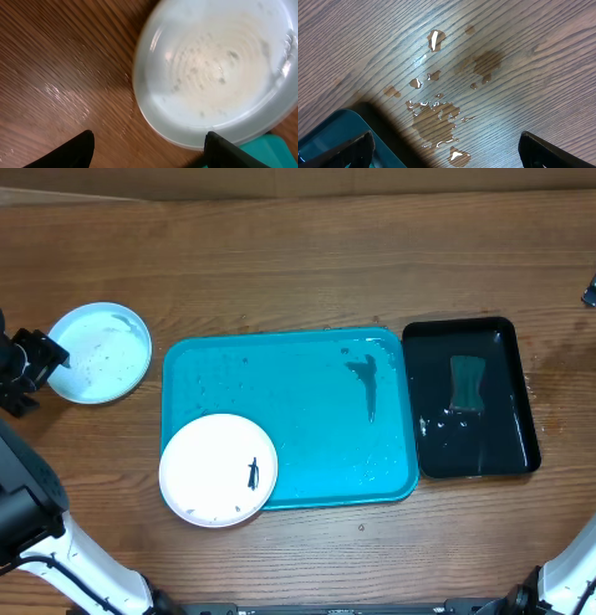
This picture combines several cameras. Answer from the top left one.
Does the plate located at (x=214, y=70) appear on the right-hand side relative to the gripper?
yes
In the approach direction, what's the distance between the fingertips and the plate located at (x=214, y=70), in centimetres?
8.6 centimetres in the pointing direction.
